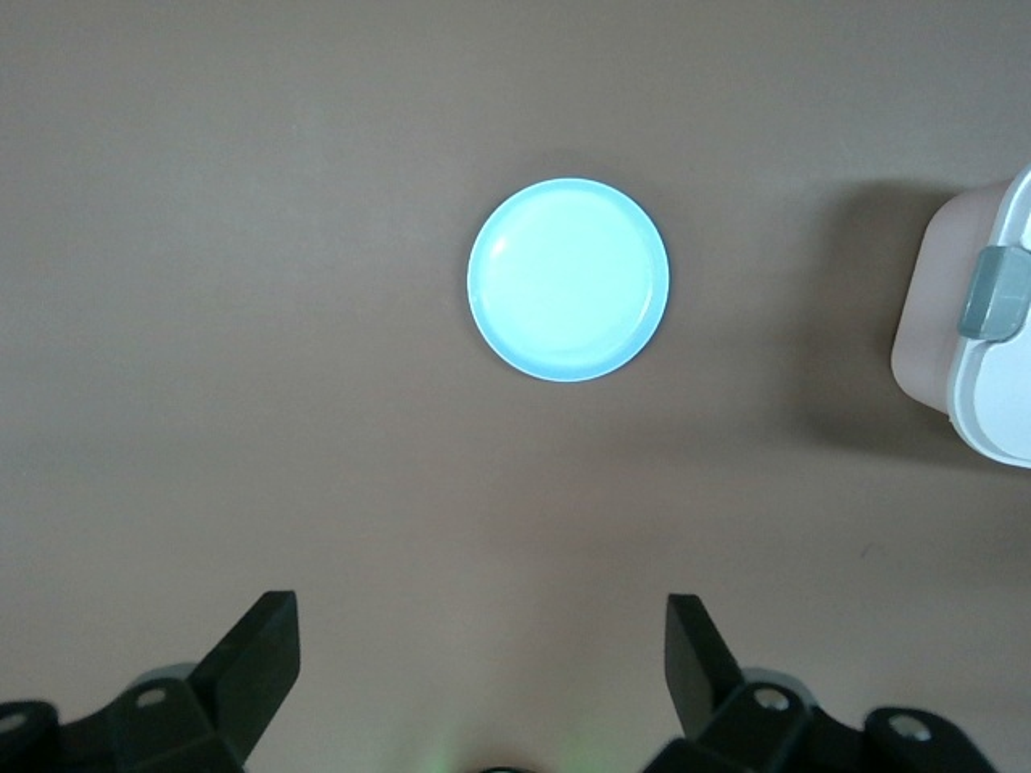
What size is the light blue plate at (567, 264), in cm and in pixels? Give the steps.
Real size ~ 18.5 cm
Edges: (567, 179), (567, 380)
Size in the image = 380 - 179 = 201 px
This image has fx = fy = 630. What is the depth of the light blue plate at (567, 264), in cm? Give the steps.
Depth = focal length * real size / size in the image = 630 * 18.5 / 201 = 58.0 cm
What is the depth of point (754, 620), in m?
0.657
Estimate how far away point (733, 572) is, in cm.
64.6
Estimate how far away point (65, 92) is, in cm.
57.4
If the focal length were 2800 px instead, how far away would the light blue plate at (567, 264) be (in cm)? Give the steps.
Depth = focal length * real size / size in the image = 2800 * 18.5 / 201 = 257.7 cm
